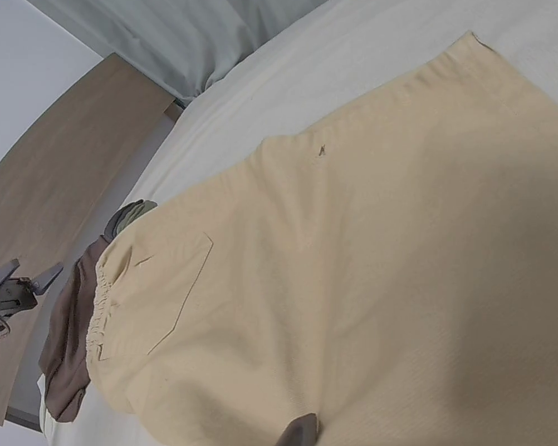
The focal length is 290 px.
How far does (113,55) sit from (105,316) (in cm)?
142.6

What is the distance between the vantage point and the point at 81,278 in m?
0.532

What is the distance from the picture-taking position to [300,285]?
143 mm

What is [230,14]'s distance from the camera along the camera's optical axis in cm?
103.8

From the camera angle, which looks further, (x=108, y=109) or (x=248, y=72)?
(x=108, y=109)

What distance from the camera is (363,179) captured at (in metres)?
0.156

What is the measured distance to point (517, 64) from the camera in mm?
139

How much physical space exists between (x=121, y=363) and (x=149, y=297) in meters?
0.064

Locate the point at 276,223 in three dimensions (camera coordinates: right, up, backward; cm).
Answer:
(-0.2, 0.0, -18.6)

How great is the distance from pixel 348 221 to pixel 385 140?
0.060 m

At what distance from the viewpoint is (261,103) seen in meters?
0.480

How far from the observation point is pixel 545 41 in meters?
0.133

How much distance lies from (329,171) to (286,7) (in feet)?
3.734

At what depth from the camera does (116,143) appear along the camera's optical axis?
1.141 metres

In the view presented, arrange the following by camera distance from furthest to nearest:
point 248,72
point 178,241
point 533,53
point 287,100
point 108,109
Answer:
point 108,109 > point 248,72 > point 287,100 > point 178,241 > point 533,53

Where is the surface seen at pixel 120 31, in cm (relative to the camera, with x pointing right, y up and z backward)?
(-74.4, 89.3, -116.3)

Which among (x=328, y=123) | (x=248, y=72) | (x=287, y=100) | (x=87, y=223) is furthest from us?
(x=87, y=223)

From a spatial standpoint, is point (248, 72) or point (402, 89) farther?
point (248, 72)

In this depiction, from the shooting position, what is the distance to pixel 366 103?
0.199 meters

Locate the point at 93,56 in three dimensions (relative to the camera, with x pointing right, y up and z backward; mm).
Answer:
(-897, 815, -1207)

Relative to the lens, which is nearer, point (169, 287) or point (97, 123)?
point (169, 287)

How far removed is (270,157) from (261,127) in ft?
0.603

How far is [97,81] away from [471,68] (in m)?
1.466
